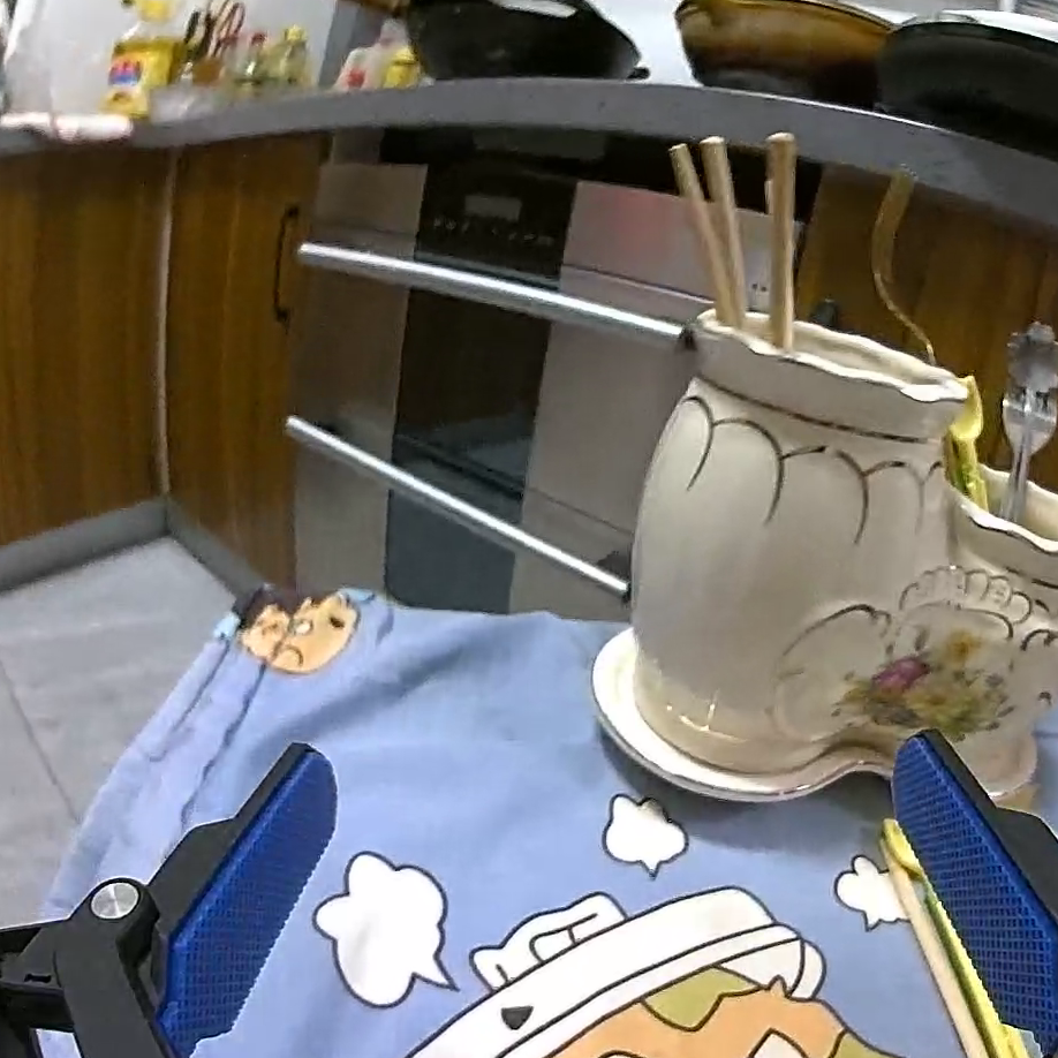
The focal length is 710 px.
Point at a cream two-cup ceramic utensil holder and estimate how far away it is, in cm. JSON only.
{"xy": [818, 597], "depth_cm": 18.4}
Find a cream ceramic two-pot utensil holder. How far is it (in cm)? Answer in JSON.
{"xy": [799, 493], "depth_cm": 17.7}
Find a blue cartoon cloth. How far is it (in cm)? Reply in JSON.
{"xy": [568, 1019], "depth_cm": 15.3}
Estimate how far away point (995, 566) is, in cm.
20.1
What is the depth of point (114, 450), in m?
1.031
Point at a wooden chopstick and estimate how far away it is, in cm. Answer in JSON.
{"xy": [728, 307], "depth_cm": 19.2}
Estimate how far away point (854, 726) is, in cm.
23.0
